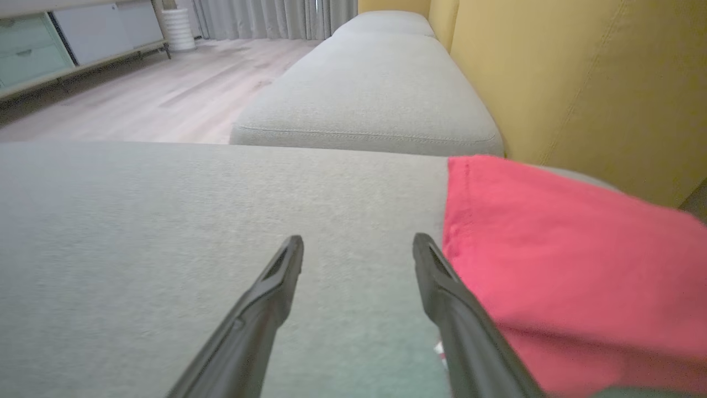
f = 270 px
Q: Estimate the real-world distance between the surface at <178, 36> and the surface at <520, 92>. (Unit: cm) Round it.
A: roughly 328 cm
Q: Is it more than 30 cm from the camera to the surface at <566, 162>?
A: yes
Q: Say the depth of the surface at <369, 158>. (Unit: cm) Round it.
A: Close to 35 cm.
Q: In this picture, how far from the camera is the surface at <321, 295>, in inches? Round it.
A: Depth: 7 in.
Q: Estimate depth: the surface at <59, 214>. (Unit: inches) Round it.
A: 10 in from the camera.
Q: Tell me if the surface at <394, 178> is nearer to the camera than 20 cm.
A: no
